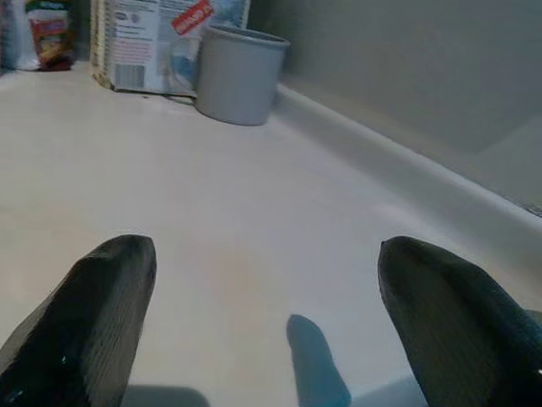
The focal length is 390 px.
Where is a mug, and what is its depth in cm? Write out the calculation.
Position in the image: (227, 97)
Endpoints: (170, 56), (276, 86)
Apparent span = √((276 - 170)² + (86 - 56)²) = 110 px
Physical span ≈ 11.7 cm
Depth = focal length · physical span / apparent span = 390 · 11.7 / 110 = 41.5 cm
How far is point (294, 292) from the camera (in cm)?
17.7
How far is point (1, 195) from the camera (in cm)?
19.4
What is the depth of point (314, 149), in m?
0.363
